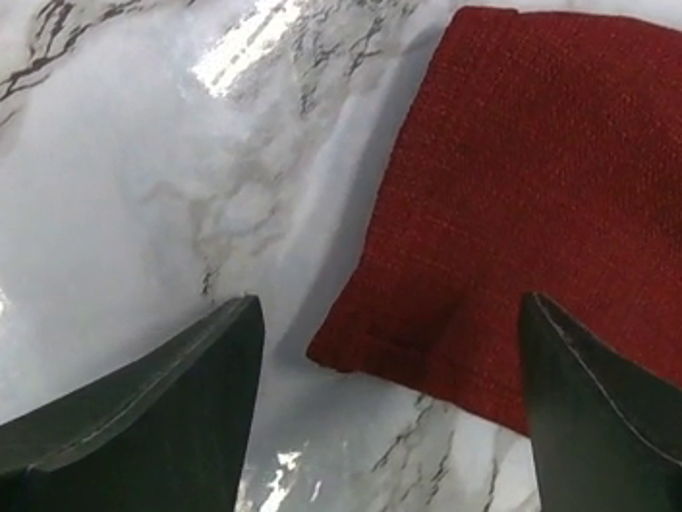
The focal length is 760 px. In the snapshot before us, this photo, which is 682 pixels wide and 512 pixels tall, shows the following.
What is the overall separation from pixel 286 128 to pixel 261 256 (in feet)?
0.086

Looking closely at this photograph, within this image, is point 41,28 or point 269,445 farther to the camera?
point 269,445

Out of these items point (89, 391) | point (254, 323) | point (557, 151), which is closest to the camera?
point (89, 391)

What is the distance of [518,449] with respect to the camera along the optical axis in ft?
0.373

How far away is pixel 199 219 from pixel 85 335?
31 millimetres

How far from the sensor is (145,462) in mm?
85

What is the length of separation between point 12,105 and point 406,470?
11.0 centimetres

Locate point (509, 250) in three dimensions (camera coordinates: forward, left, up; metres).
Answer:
(0.162, -0.037, 0.001)

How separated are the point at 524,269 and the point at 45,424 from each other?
107mm

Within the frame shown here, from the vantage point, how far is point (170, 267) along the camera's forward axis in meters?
0.152

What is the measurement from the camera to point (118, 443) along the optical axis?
0.081m

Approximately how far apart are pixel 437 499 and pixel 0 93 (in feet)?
0.407

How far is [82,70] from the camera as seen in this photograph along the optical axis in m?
0.142

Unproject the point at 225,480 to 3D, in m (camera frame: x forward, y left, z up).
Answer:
(0.118, 0.017, -0.034)

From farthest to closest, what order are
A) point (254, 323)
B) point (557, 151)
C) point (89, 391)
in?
1. point (557, 151)
2. point (254, 323)
3. point (89, 391)

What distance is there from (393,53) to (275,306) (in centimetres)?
5.8

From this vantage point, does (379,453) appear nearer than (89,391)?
No

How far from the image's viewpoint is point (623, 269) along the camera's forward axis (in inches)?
6.67

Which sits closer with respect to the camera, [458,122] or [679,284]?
[458,122]

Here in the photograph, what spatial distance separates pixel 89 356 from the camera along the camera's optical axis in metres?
0.151

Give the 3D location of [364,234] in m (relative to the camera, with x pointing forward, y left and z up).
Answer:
(0.161, -0.005, 0.005)

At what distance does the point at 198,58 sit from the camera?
14.7 centimetres

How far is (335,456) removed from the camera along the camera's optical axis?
167 mm
